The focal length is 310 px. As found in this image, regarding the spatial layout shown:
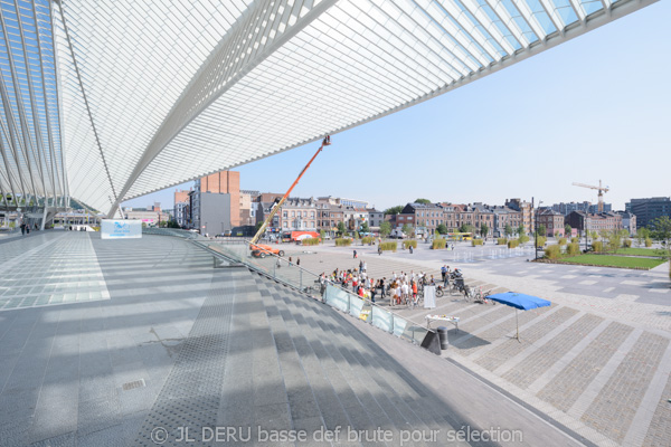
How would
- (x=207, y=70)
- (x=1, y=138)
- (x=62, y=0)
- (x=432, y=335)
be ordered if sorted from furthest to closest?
(x=1, y=138), (x=207, y=70), (x=62, y=0), (x=432, y=335)

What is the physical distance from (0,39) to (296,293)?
23992 millimetres

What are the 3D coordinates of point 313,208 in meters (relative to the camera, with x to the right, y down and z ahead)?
(-5.31, -3.68, 76.44)

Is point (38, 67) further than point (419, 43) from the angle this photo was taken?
Yes

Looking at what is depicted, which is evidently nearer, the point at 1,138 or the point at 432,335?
the point at 432,335

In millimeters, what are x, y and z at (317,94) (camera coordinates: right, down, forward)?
(-1220, -8541, 20750)

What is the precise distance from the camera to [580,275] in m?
22.7

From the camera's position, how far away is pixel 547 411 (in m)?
6.14

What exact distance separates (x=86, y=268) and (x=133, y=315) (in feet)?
24.7

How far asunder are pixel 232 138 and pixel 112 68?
9833mm

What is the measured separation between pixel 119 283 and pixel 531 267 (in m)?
29.8

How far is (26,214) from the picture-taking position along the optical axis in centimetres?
5512

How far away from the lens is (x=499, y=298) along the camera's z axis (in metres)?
11.0

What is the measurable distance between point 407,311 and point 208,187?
249ft

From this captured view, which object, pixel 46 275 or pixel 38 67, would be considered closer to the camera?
pixel 46 275

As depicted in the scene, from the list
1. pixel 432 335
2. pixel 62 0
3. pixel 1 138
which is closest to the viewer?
pixel 432 335

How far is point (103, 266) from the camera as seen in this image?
12.5m

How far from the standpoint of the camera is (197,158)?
34312mm

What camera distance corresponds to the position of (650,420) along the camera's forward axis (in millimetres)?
5816

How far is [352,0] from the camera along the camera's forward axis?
39.1ft

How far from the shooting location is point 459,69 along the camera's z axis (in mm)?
16250

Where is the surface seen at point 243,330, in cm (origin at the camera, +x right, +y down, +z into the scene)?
(-165, 192, 563)

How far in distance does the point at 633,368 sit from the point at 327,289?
8615 mm
